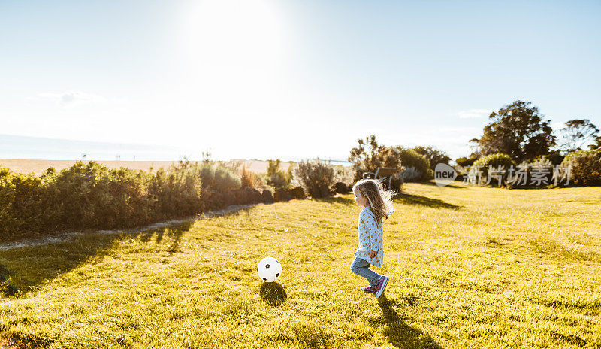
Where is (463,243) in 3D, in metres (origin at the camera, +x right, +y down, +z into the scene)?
(4.04, 1.70, 7.12)

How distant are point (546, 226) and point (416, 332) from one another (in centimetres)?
776

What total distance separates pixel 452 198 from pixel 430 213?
571 centimetres

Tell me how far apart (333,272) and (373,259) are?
1.29 metres

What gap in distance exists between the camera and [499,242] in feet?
23.4

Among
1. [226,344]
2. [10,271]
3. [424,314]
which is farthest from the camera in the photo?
[10,271]

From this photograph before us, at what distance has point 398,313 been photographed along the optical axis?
3.95 metres

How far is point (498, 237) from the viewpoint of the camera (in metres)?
7.53

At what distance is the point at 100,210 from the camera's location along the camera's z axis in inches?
304

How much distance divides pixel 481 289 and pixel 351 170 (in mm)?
14134

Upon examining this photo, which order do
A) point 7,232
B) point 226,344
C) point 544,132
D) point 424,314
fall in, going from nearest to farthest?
point 226,344 < point 424,314 < point 7,232 < point 544,132

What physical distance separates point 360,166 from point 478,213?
7756 mm

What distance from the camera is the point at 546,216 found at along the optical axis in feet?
32.7

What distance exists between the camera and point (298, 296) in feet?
14.6

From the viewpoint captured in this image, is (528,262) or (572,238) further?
(572,238)

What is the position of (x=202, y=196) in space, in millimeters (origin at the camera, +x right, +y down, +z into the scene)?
(-3740, 845, 10992)

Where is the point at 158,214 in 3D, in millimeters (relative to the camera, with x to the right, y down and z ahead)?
(-4488, 1274, 9133)

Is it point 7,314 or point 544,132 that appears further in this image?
point 544,132

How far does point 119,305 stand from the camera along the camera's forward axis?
3998mm

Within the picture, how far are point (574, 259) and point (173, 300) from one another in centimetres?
772

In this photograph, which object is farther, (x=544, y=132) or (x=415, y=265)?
(x=544, y=132)

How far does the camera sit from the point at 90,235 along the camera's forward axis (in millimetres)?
7027

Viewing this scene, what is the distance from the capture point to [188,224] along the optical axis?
344 inches
